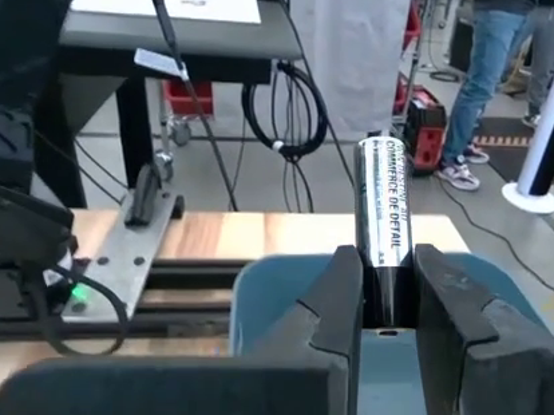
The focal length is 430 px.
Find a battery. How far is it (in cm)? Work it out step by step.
Pixel: (386, 224)
Edges: (379, 136), (387, 326)
Size in the image = √((387 − 379)² + (326 − 136)²) = 190 px
Physical size ≈ 4.9 cm
Depth = focal length × physical size / size in the image = 430 × 4.9 / 190 = 11.1 cm
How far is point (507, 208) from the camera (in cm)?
227.5
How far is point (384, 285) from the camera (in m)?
0.10
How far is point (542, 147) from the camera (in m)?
2.19
